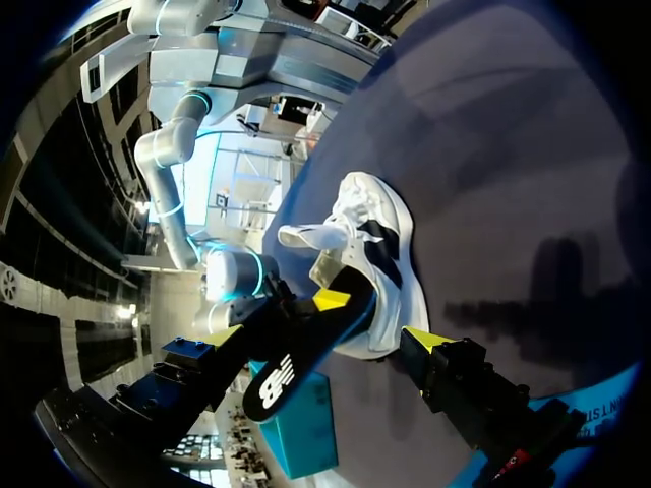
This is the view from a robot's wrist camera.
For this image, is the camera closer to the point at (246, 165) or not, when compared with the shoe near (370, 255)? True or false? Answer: false
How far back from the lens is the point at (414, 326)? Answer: 0.24 m
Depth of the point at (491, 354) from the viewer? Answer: 0.16 m
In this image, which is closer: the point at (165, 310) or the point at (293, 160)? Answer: the point at (293, 160)
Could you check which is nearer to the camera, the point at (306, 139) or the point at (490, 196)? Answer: the point at (490, 196)
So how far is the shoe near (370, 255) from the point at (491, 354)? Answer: 0.19 m
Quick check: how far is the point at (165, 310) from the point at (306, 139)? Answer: 7.40 m
